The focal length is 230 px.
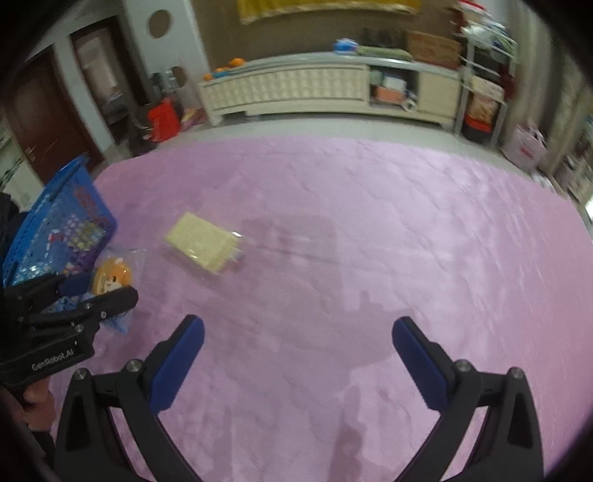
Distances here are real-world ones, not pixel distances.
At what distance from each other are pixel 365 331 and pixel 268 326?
85 mm

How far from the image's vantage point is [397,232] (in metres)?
0.23

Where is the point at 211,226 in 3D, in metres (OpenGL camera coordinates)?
(-0.095, 0.028, -0.234)

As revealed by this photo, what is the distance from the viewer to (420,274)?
0.654 ft

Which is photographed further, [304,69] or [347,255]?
[304,69]

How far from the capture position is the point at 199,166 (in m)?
0.35

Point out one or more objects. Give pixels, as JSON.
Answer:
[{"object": "blue basket", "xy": [63, 215]}]

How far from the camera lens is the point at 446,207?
0.762 ft

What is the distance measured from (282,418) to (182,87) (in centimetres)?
213.1

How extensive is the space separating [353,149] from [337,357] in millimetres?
276

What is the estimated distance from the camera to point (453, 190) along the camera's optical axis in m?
0.24

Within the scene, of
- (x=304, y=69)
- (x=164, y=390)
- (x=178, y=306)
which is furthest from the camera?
(x=304, y=69)

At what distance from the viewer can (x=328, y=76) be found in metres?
0.96

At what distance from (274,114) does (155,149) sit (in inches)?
38.74

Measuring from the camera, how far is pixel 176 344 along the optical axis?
7.8 cm

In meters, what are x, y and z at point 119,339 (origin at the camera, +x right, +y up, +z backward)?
(-0.215, -0.105, -0.193)

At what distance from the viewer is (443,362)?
0.07m

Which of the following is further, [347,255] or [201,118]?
[201,118]
